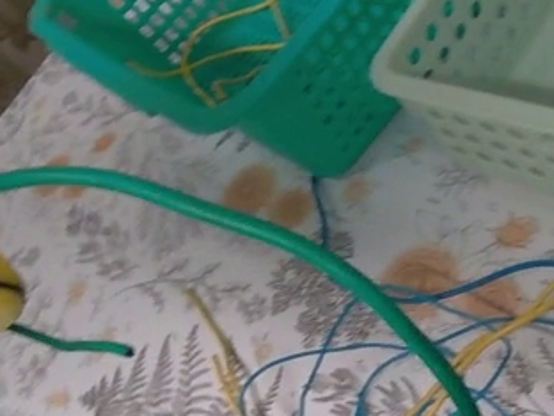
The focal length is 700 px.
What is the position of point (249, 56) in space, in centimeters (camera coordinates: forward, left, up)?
(51.8, 1.8, 10.7)

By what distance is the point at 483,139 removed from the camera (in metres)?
0.310

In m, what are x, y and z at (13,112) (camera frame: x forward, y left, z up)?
(0.694, 0.239, 0.085)

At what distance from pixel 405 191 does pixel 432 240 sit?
0.039 m

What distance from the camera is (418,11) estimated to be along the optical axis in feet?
1.044

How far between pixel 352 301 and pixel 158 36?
0.274 m

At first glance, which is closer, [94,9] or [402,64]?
[402,64]

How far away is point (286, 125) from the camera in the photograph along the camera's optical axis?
349 mm

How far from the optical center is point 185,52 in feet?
1.751

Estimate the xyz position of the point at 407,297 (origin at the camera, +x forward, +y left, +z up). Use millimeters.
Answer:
(338, -65, -44)

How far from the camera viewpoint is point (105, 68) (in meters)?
0.397

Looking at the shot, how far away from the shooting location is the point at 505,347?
11.60 inches

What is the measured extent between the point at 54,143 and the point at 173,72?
154 millimetres

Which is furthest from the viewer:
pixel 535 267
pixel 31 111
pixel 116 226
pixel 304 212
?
pixel 31 111

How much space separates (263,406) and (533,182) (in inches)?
6.89

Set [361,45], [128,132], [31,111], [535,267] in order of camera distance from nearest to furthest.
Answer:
[535,267] → [361,45] → [128,132] → [31,111]

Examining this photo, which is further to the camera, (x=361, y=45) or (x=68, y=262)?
(x=68, y=262)

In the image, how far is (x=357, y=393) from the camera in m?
0.325

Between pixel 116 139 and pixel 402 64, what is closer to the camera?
pixel 402 64

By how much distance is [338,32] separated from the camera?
341mm

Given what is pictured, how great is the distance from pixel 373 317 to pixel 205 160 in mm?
196

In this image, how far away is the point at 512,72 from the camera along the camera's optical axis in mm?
371

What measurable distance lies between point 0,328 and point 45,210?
15.26 inches
